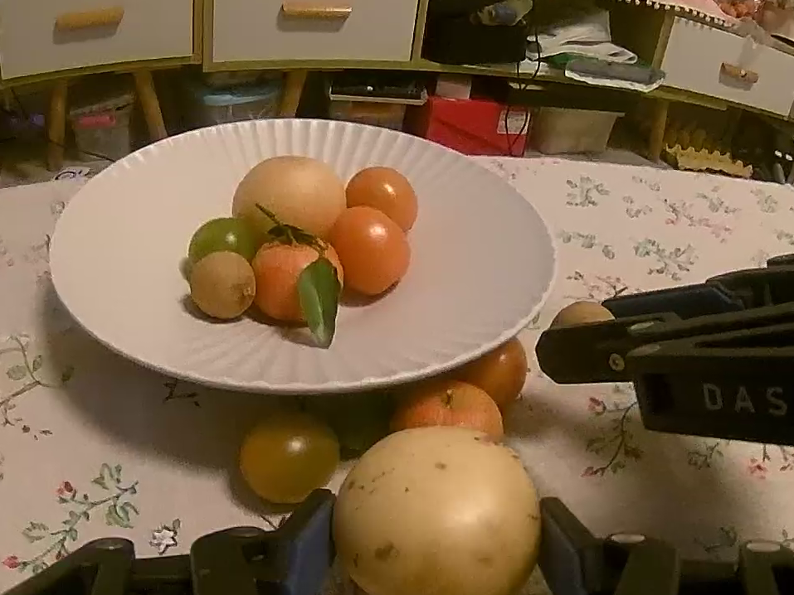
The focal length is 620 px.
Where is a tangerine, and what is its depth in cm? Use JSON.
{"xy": [447, 408], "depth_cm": 19.7}
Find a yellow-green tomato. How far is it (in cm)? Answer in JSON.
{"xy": [289, 457], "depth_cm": 18.3}
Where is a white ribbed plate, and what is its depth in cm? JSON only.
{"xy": [124, 312], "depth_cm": 20.0}
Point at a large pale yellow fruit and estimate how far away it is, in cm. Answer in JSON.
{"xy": [439, 524], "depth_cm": 12.6}
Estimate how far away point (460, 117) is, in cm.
116.0
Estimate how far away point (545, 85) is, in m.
1.16
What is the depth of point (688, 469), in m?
0.22
